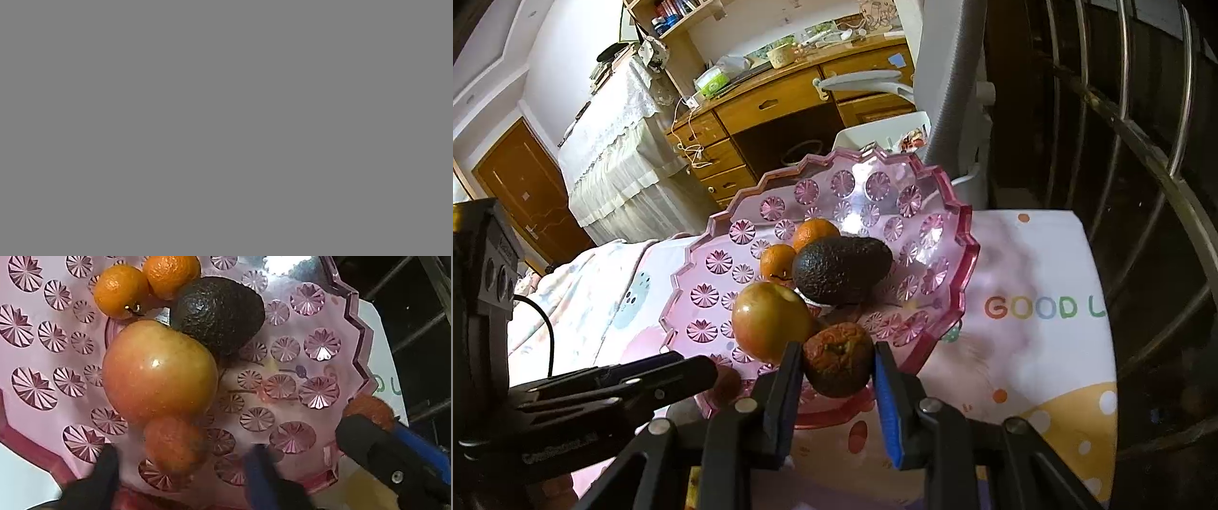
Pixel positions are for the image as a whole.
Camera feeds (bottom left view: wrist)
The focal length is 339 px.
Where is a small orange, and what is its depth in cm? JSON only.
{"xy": [176, 444], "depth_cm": 16.4}
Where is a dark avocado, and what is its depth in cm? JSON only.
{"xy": [220, 315], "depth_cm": 21.5}
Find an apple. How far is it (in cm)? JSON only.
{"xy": [159, 370], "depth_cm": 17.0}
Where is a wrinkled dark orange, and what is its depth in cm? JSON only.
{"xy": [373, 410], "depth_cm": 14.0}
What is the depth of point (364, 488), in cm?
24.9
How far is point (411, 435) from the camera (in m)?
0.141
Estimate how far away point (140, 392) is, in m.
0.172
